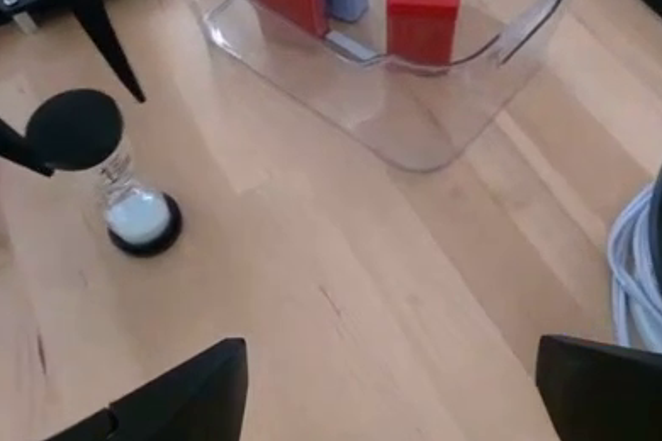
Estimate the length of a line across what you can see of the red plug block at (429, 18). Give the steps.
Actual size ≈ 4.3 cm
Edge pixels: (388, 17), (455, 20)
Size in the image = sqrt((455 - 388)^2 + (20 - 17)^2) = 67 px
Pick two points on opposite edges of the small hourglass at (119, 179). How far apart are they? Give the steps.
Actual size ≈ 10.8 cm
Edge pixels: (51, 98), (173, 242)
Size in the image = sqrt((173 - 51)^2 + (242 - 98)^2) = 189 px
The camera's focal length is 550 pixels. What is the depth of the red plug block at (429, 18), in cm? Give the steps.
Distance from the camera = focal length * actual size / size in the image = 550 * 4.3 / 67 = 35.3 cm
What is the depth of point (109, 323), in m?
0.329
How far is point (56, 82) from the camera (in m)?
0.412
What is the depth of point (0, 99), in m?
0.409
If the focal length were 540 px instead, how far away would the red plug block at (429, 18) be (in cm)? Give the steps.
Distance from the camera = focal length * actual size / size in the image = 540 * 4.3 / 67 = 34.7 cm
